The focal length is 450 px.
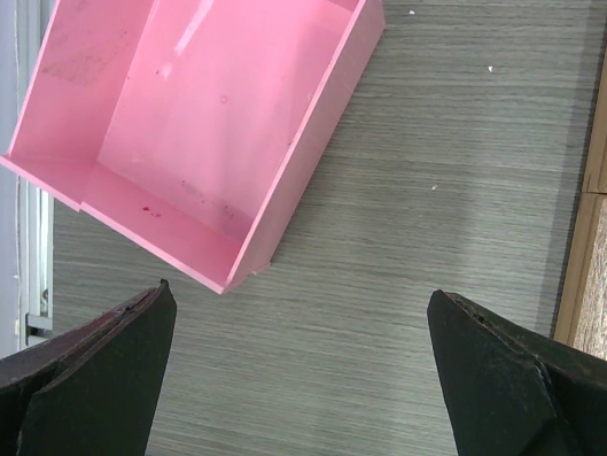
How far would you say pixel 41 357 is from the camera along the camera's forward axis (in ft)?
0.288

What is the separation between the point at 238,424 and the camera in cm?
31.3

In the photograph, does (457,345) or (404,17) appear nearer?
(457,345)

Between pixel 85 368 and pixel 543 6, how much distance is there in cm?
27.7

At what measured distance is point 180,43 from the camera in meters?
0.296

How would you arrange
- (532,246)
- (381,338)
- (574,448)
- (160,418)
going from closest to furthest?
(574,448), (532,246), (381,338), (160,418)

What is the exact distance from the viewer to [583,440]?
0.066m

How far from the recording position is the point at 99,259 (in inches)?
12.94

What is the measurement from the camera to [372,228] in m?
0.278

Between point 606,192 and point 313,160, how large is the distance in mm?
154

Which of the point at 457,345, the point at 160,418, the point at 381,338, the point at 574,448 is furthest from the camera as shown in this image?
the point at 160,418

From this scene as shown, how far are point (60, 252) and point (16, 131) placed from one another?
0.375 feet

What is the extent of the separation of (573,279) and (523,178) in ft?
0.203

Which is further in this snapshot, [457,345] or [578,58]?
[578,58]

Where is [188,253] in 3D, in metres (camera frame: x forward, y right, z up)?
(0.241, -0.061, -0.014)

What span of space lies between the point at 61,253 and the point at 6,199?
0.309 ft

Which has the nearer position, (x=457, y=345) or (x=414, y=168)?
(x=457, y=345)

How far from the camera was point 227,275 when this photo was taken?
0.787 feet

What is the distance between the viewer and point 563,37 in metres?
0.243

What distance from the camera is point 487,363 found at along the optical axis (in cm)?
10.2

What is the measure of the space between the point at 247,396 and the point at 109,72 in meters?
0.232

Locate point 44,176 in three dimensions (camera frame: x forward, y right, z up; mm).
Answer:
(250, -142, 28)

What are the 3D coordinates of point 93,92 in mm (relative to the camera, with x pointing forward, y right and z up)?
(286, -131, 84)
